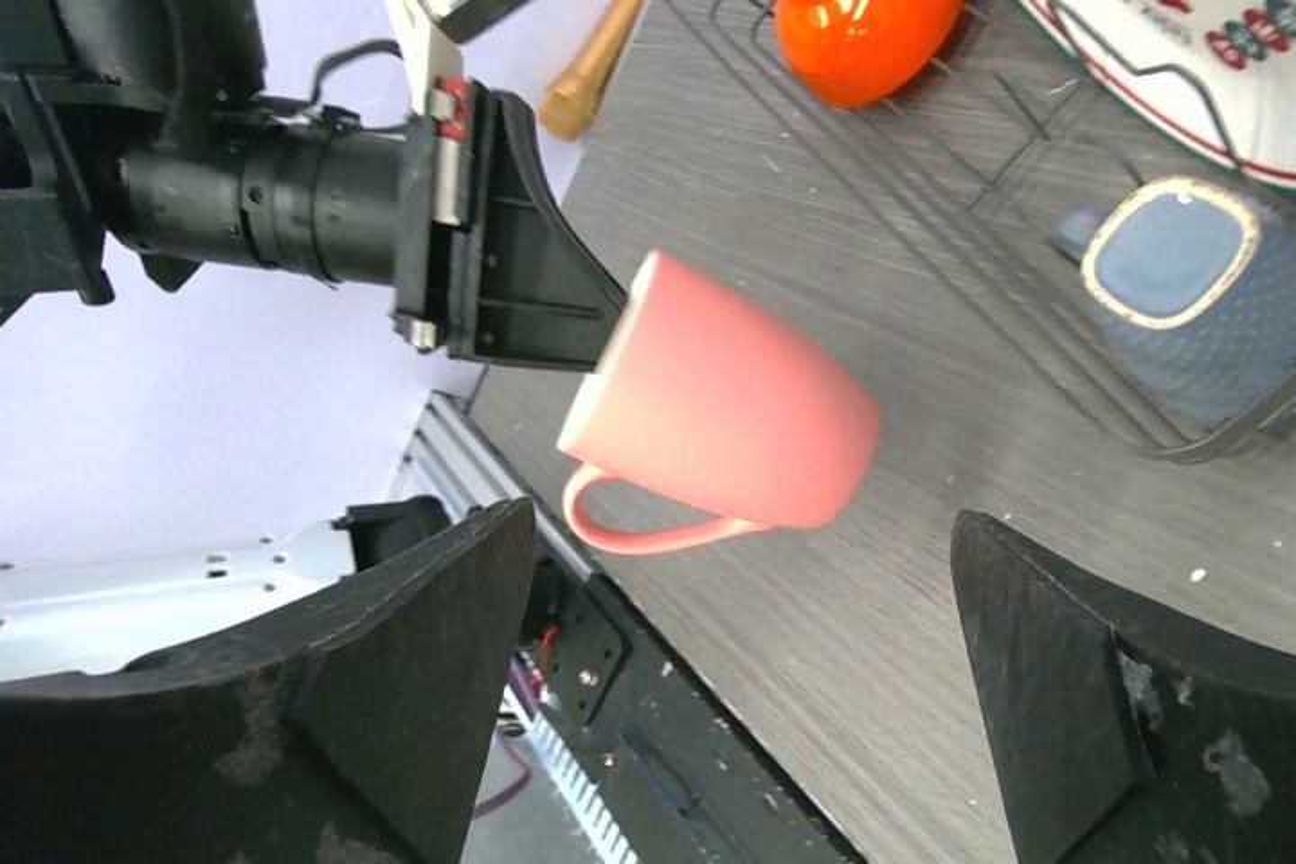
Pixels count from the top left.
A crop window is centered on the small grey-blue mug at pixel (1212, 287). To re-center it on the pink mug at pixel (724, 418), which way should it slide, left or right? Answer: left
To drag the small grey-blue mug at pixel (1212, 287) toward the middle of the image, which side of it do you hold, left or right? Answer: left
